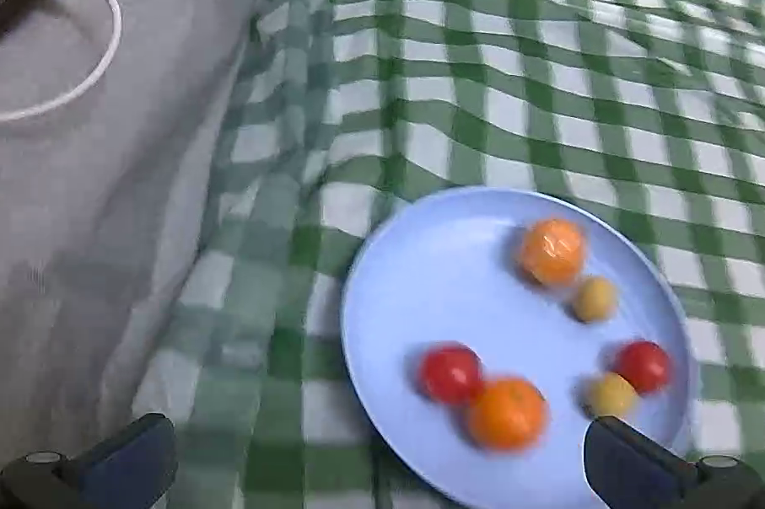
> I need the actual distance from the plastic-wrapped orange near [554, 244] to the yellow fruit near [611, 393], not the on-screen one. Tell me briefly.
That's roughly 8.9 centimeters.
> Not the length, the width: how wide is the plastic-wrapped orange near [554, 244]? Tell me briefly.
Best guess: 3.7 centimeters.
> please estimate depth for the light blue plate
Tell me briefly.
Somewhere near 34.9 centimeters.
